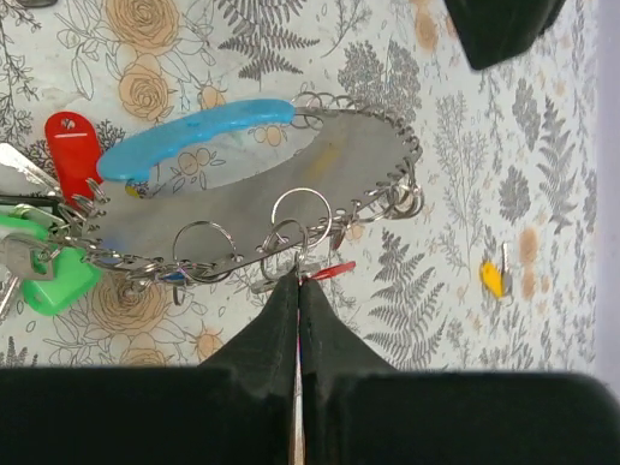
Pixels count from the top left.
(1) For this image, determine the depth of the spot at pixel column 439, row 323. Report lengths in inches.
Solution: approximately 16 inches
(2) Compute the depth of the spot at pixel column 214, row 25 in camera coordinates. Report lengths in inches.
Solution: approximately 10 inches
(3) Q: distance between the spot at pixel column 451, row 171 and the spot at pixel column 542, row 103? Report lengths in inches.
Solution: approximately 7 inches
(4) How much is the distance from the spot at pixel column 442, row 188 to the spot at pixel column 109, row 77? Report lengths in inches.
Solution: approximately 11 inches
(5) Find the depth of the spot at pixel column 109, row 77. Report lengths in inches.
Solution: approximately 9 inches
